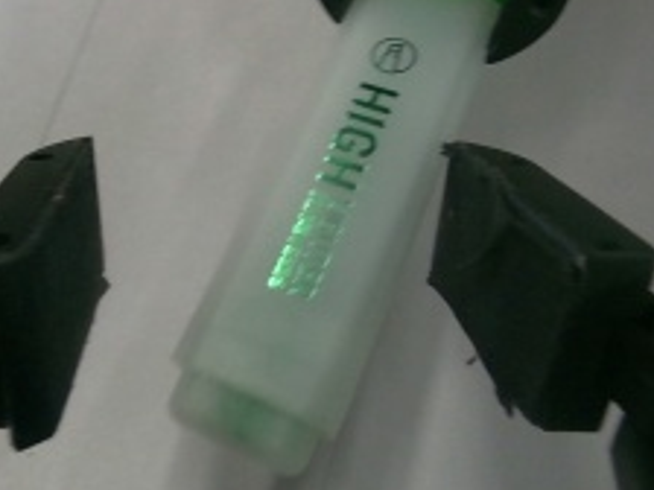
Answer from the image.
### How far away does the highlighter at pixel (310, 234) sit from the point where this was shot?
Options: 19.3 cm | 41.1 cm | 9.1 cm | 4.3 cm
9.1 cm

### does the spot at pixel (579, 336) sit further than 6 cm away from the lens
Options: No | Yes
Yes

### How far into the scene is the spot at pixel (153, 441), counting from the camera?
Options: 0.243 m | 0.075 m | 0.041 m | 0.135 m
0.135 m

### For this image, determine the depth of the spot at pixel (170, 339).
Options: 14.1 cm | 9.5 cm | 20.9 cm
14.1 cm

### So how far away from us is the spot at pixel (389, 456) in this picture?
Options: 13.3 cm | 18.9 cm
13.3 cm

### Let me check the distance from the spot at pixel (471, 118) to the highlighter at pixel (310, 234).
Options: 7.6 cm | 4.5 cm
7.6 cm

